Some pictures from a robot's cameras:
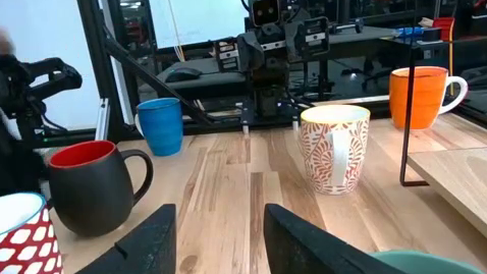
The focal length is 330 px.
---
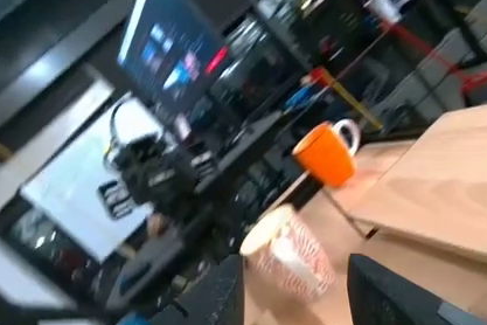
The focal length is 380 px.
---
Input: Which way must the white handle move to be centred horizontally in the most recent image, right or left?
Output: left
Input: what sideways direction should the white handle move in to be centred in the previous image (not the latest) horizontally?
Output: left
